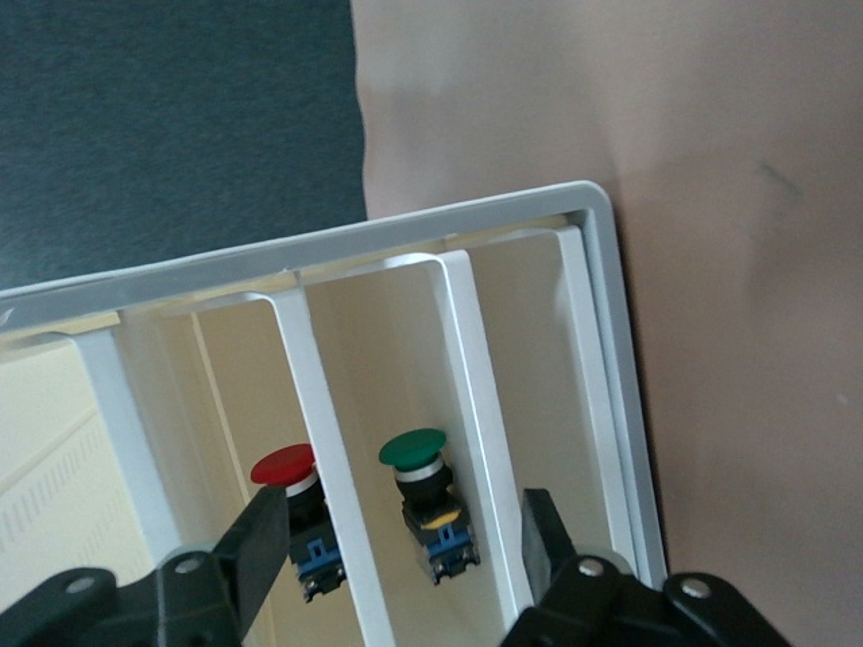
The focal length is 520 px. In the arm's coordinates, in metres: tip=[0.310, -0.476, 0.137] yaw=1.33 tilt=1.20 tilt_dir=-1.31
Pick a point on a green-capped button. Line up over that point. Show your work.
Green-capped button: pixel (415, 458)
Spot straight below the gripper: (731, 398)
Gap right in the image: about -0.088 m
Gap up in the image: about -0.068 m
Image right, in the arm's axes = (cos(yaw), sin(yaw)) = (cos(1.33), sin(1.33)) = (0.238, 0.971)
Image up, in the arm's axes = (-sin(yaw), cos(yaw)) = (-0.971, 0.238)
Move = gap right * image right + gap up * image up = -0.088 * (0.238, 0.971) + (-0.068) * (-0.971, 0.238) = (0.045, -0.102) m
Target = tip + move = (0.310, -0.476) + (0.045, -0.102) = (0.355, -0.578) m
Length of the move = sqrt(0.045^2 + (-0.102)^2) = 0.111 m
Already lined up (within 0.02 m)? 0.111 >= 0.02, so no
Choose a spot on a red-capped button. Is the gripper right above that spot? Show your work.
Red-capped button: pixel (287, 475)
Spot straight below the gripper: (731, 398)
Gap right in the image: about -0.113 m
Gap up in the image: about -0.074 m
Image right, in the arm's axes = (cos(yaw), sin(yaw)) = (cos(1.33), sin(1.33)) = (0.238, 0.971)
Image up, in the arm's axes = (-sin(yaw), cos(yaw)) = (-0.971, 0.238)
Move = gap right * image right + gap up * image up = -0.113 * (0.238, 0.971) + (-0.074) * (-0.971, 0.238) = (0.045, -0.127) m
Target = tip + move = (0.310, -0.476) + (0.045, -0.127) = (0.355, -0.603) m
Length of the move = sqrt(0.045^2 + (-0.127)^2) = 0.135 m
Lined up (within 0.02 m)? 0.135 >= 0.02, so no
